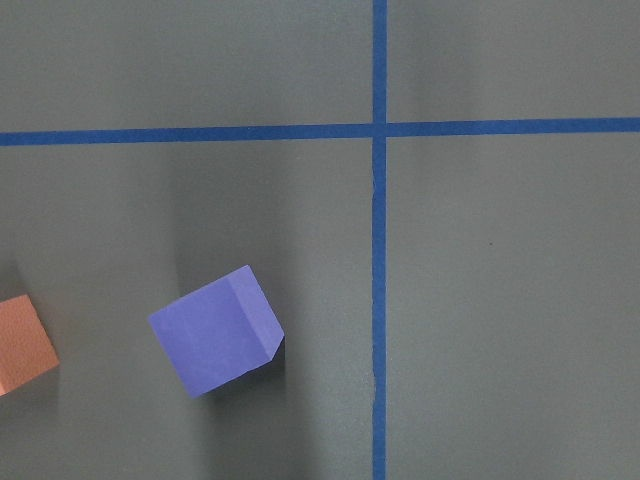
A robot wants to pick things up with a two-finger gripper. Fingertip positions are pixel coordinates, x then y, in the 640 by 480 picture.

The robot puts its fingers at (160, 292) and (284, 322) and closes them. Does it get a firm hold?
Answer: Yes

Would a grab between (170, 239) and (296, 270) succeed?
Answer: No

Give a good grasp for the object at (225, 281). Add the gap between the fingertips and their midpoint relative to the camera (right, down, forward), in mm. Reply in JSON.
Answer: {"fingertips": [[192, 271], [245, 379]], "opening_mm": 85, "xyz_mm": [-71, 62, 324]}

